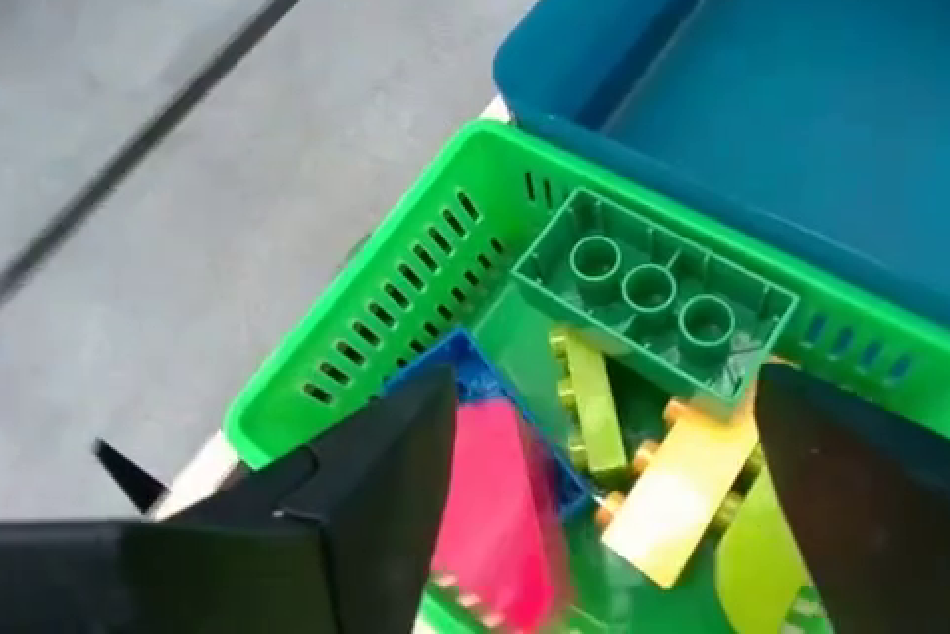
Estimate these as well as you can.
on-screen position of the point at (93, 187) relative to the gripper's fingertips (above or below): above
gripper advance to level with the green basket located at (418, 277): 9 cm
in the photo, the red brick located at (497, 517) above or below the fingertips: below
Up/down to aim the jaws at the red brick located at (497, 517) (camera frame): down
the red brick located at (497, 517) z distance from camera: 14 cm
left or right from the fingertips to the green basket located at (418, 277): left
